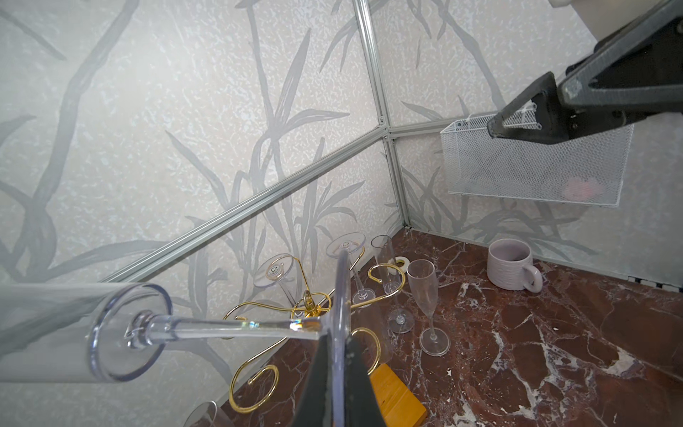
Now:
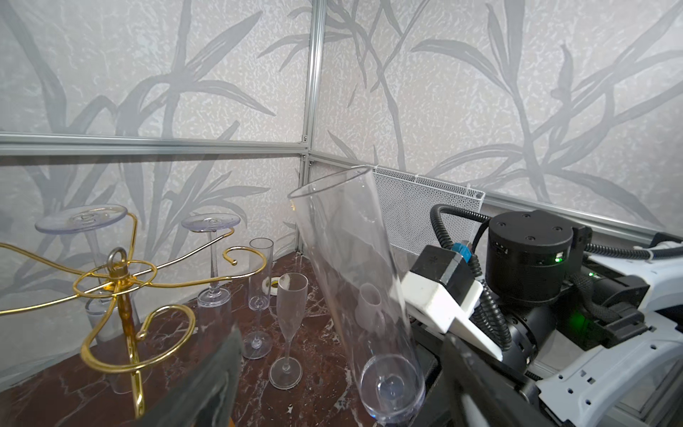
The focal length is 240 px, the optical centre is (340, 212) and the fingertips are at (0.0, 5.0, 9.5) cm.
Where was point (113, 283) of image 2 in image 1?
[310, 314]
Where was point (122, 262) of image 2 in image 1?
[310, 298]
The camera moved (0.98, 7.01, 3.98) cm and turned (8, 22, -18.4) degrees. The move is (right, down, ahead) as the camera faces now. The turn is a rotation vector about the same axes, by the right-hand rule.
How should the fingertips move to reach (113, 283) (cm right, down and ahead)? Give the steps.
Match in image 1: (310, 314)
Lens distortion: small, but non-square pixels can throw off triangulation
Depth ≈ 21.6 cm
Right of the camera ≈ -20.6 cm
Down from the camera ≈ 6.0 cm
Offset = (right, down, depth) − fingertips = (-20.6, 6.0, 21.6) − (0.0, 5.0, 9.5) = (-20.6, 1.0, 12.1) cm
Would closing now pinch that exact spot? no
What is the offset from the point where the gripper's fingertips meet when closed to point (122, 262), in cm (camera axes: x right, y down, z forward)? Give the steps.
Match in image 1: (310, 298)
Lens distortion: small, but non-square pixels can throw off triangulation
Depth ≈ 22.3 cm
Right of the camera ≈ -20.3 cm
Down from the camera ≈ 4.3 cm
Offset = (right, down, depth) − fingertips = (-20.3, 4.3, 22.3) − (0.0, 5.0, 9.5) = (-20.3, -0.7, 12.8) cm
Would closing now pinch that exact spot? no
